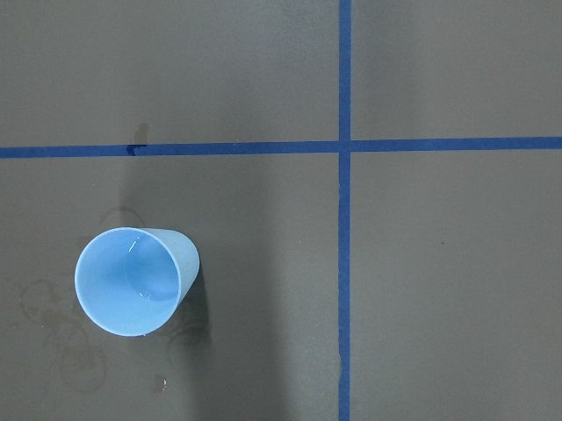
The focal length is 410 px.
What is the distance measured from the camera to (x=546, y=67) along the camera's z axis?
33.0 cm

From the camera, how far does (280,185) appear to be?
0.35 m

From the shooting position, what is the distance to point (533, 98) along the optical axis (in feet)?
1.09

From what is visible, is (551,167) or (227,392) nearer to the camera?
(551,167)

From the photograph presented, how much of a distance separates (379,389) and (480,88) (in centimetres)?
27.1

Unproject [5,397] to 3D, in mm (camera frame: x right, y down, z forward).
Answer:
(-263, 181, 384)

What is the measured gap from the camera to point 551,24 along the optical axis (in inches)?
12.90

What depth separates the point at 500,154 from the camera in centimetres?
33.6

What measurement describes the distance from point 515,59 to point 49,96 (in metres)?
0.40

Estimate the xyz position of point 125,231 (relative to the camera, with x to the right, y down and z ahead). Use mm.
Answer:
(-111, 16, 289)

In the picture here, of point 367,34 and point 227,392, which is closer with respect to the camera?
point 367,34

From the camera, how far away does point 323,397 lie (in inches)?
14.14

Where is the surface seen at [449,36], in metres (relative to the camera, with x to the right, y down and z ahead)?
(0.139, -0.143, 0.335)

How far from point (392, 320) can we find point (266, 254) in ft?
0.40

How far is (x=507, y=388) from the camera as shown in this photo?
345 mm

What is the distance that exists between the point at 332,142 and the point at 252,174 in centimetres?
7.4

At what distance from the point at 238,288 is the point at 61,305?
0.17m

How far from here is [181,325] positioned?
0.37 meters

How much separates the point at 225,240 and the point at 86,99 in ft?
0.58

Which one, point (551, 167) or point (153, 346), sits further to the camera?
point (153, 346)

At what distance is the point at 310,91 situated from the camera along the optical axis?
346 millimetres
